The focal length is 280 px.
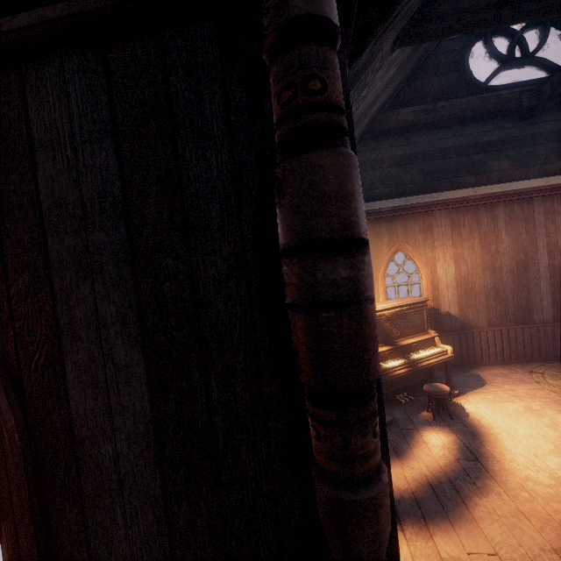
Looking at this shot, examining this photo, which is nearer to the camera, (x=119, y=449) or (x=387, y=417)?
(x=119, y=449)

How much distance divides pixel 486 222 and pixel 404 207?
190cm

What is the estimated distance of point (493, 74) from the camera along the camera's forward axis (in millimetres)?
6293

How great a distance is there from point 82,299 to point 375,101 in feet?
18.8

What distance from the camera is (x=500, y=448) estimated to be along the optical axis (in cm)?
384

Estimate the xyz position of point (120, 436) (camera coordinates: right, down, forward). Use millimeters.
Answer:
(-664, 646, 1165)

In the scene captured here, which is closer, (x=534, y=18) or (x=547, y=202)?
(x=534, y=18)

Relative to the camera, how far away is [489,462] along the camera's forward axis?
3613 mm

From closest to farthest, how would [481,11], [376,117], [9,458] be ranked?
[9,458], [481,11], [376,117]

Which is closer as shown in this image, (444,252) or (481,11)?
(481,11)

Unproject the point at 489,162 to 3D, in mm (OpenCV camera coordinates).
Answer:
(4827, -2722, 6477)

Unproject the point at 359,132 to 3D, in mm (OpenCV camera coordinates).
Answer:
(1667, -3104, 5895)

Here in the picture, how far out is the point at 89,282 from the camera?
115cm

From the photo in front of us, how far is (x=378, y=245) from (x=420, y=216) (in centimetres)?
117

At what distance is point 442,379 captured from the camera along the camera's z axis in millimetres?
6145

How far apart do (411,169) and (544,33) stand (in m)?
3.94

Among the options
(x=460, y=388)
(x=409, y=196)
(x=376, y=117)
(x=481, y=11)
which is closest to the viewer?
(x=481, y=11)

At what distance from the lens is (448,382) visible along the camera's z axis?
5.41m

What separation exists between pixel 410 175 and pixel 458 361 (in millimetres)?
4565

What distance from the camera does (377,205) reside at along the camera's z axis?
667 centimetres

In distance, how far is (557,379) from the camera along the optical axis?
5488 millimetres

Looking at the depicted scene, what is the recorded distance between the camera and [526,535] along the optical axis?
2.66 meters

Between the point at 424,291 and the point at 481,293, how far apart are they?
4.26 ft
